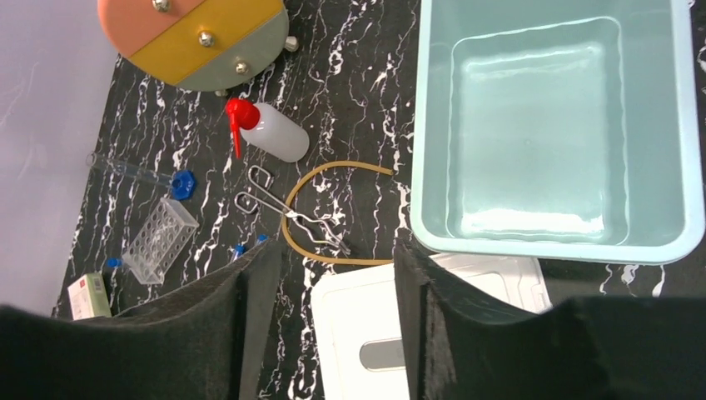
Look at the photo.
**Camera-to-pixel (361, 353) range?
(A) 10.7 in
(B) 18.0 in**
B

**What distance is pixel (299, 217) from the camera at?
(A) 34.0 in
(B) 21.6 in**
B

**Pixel (330, 232) is how far from pixel (325, 306)?
(A) 4.0 in
(B) 0.4 in
(C) 0.8 in
(D) 1.8 in**
A

**Is pixel (330, 232) farther from the camera than pixel (580, 222), or is it the other way around?
(A) pixel (330, 232)
(B) pixel (580, 222)**
A

**Find the depth of pixel (446, 154).
(A) 10.7 in
(B) 16.7 in
(C) 4.4 in
(D) 6.8 in**
B

**what is distance of pixel (325, 306) to the camera
(A) 19.2 in
(B) 12.4 in
(C) 8.0 in**
A

